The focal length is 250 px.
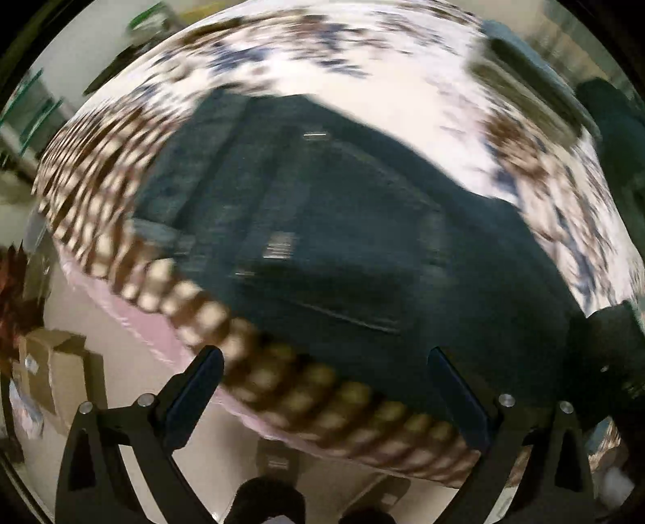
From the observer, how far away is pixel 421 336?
0.485 ft

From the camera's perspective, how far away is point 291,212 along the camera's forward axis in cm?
15.8

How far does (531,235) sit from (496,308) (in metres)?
0.108

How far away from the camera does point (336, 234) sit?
0.159 meters

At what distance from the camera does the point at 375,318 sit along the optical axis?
149mm

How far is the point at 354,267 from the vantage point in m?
0.156

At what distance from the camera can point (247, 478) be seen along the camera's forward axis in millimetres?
479

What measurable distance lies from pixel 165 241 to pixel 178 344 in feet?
0.296

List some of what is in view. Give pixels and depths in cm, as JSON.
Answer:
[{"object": "pants", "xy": [323, 226], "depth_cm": 16.0}, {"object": "bedspread", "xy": [363, 68], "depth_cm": 25.7}]

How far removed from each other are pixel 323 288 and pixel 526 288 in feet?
0.618

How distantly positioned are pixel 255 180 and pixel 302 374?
0.442ft

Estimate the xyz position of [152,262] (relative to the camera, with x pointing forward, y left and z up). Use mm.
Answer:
(169, 140, 1)

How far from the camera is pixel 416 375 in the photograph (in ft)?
0.476

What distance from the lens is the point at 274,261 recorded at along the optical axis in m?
0.153

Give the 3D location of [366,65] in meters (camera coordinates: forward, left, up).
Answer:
(0.260, -0.060, 0.275)

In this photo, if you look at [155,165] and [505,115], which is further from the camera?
[505,115]

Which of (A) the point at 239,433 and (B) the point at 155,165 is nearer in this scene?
(B) the point at 155,165

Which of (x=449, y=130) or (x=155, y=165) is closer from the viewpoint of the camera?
(x=155, y=165)
